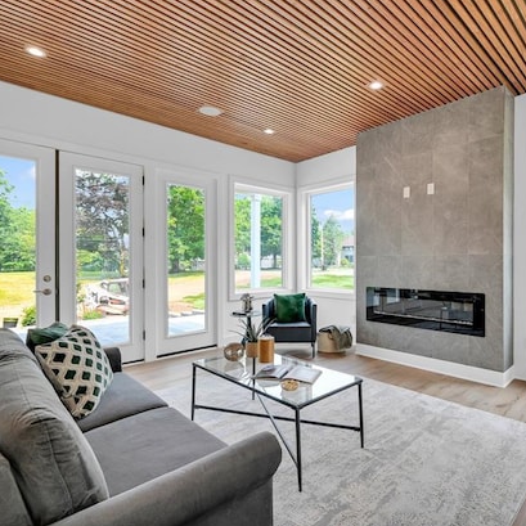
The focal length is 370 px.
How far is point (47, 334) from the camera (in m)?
2.122
